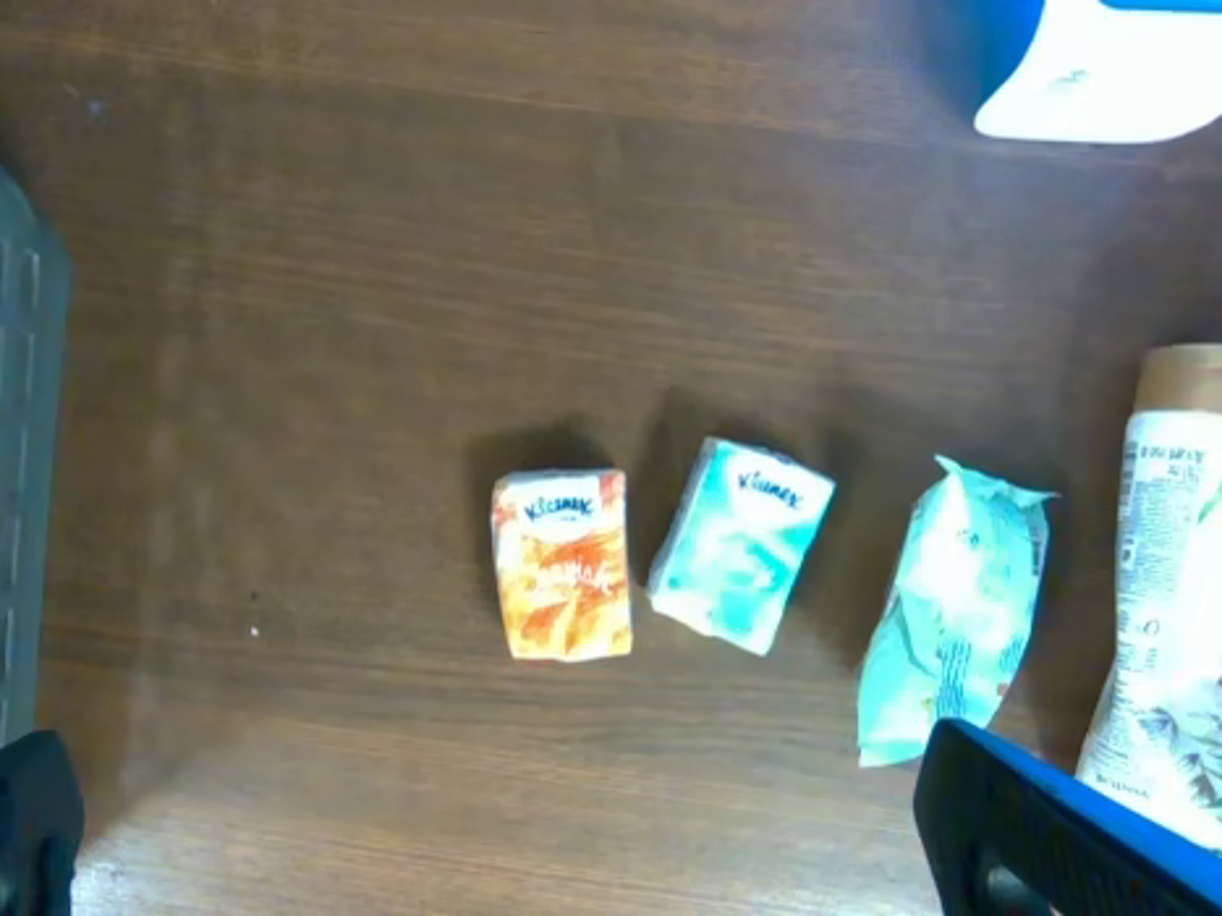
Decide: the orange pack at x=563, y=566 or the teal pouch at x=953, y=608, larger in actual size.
teal pouch

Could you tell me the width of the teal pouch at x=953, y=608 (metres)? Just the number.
0.058

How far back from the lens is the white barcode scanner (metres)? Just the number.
0.297

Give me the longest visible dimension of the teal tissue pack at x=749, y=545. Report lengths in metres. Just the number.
0.078

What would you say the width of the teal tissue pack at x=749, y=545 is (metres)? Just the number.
0.052

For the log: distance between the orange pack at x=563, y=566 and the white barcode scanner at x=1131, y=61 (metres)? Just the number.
0.274

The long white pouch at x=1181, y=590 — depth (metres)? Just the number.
0.317

